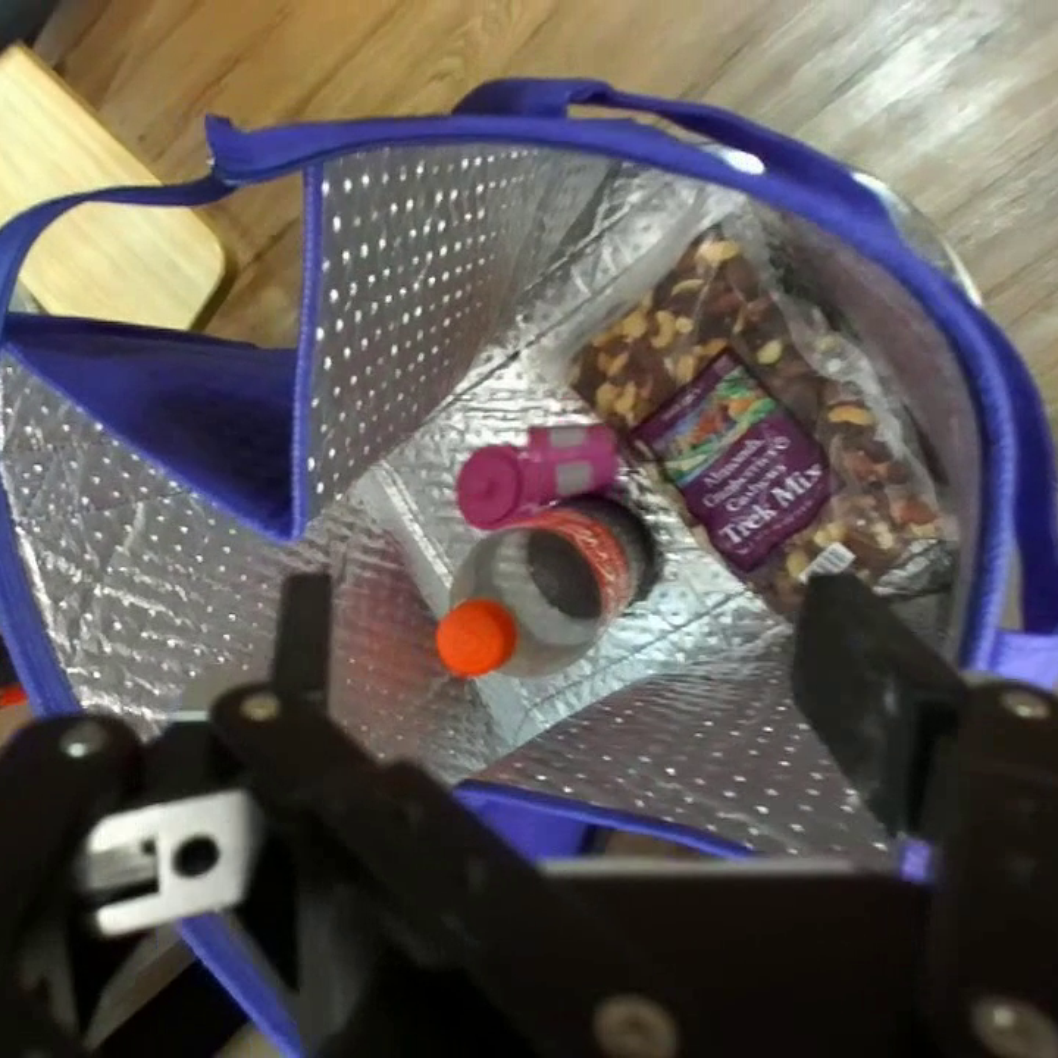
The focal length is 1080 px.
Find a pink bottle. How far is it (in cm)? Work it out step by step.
Pixel: (532, 472)
Edge pixels: (455, 500), (617, 443)
Apparent size = √((617 - 455)² + (500 - 443)²) = 172 px
Real size ≈ 9.5 cm
Distance = focal length × real size / apparent size = 1080 × 9.5 / 172 = 59.7 cm
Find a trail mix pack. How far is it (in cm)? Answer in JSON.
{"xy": [736, 456], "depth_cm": 54.7}
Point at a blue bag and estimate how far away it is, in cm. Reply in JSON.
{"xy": [1007, 441], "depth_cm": 22.2}
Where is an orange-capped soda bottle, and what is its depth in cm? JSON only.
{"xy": [563, 581], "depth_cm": 47.2}
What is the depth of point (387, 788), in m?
0.098
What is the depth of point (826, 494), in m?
0.526
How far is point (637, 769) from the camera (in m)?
0.339
